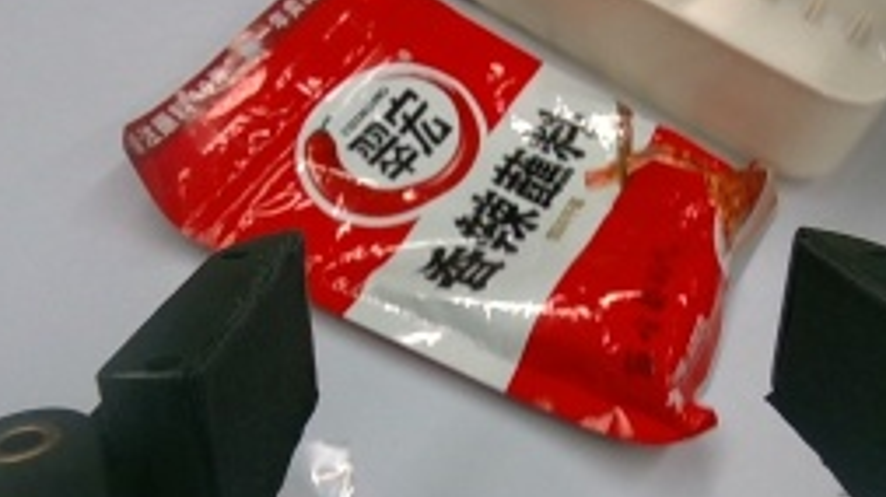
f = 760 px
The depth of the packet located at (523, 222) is 27.9 cm.
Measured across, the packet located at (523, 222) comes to 20.7 cm.
